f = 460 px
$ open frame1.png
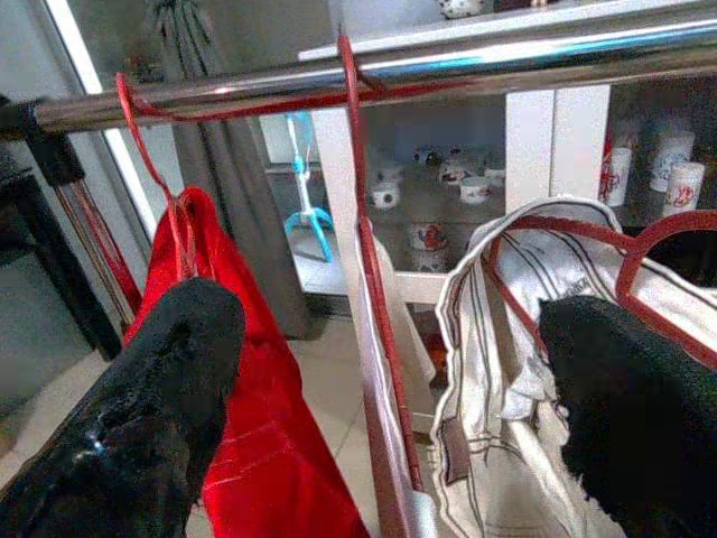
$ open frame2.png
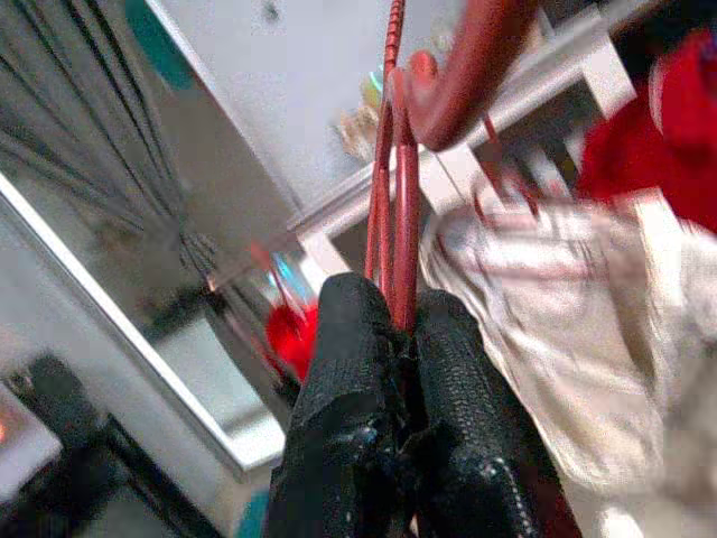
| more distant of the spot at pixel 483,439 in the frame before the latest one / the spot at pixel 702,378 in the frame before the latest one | the spot at pixel 483,439 in the frame before the latest one |
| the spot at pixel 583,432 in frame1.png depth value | 8.6 centimeters |
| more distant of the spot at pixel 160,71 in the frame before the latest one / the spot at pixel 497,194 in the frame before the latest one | the spot at pixel 160,71 in the frame before the latest one |
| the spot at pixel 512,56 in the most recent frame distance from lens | 6.3 centimeters |
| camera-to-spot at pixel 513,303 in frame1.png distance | 26.3 centimeters |
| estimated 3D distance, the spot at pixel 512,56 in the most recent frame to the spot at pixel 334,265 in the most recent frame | 94.7 centimeters |
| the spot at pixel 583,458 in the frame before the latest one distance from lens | 8.6 centimeters |
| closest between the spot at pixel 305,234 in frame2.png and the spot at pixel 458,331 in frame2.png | the spot at pixel 458,331 in frame2.png |
